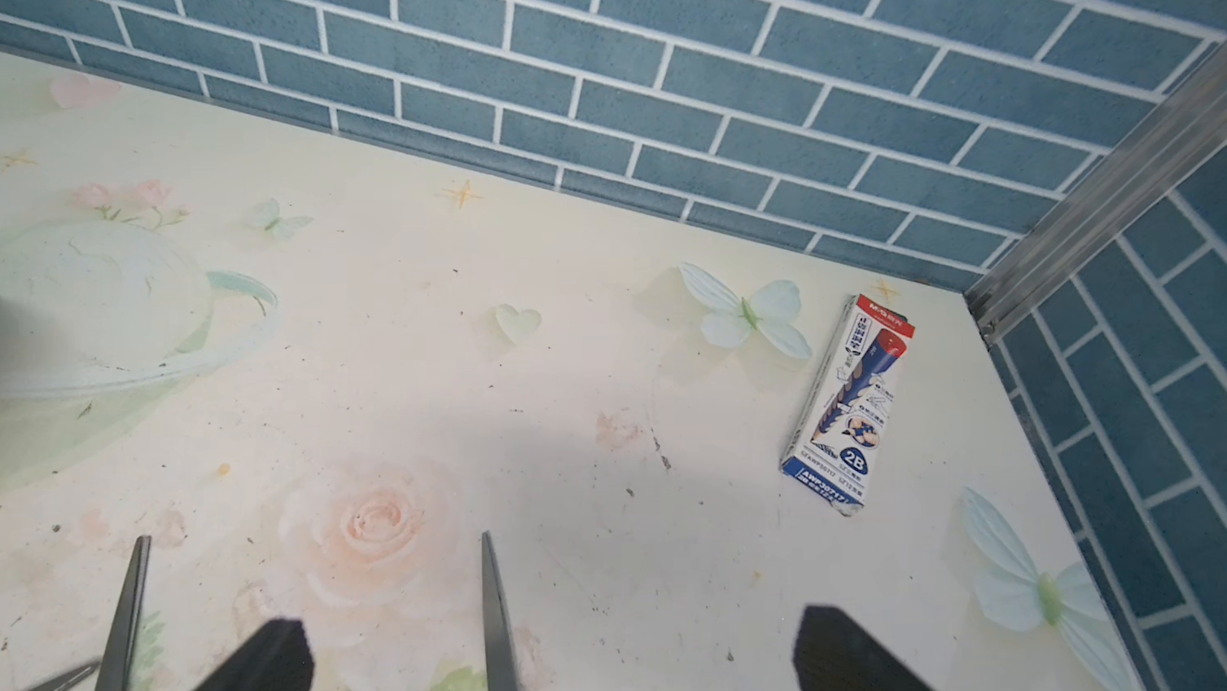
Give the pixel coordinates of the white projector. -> No white projector in view.
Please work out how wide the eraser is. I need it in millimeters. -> No eraser visible.
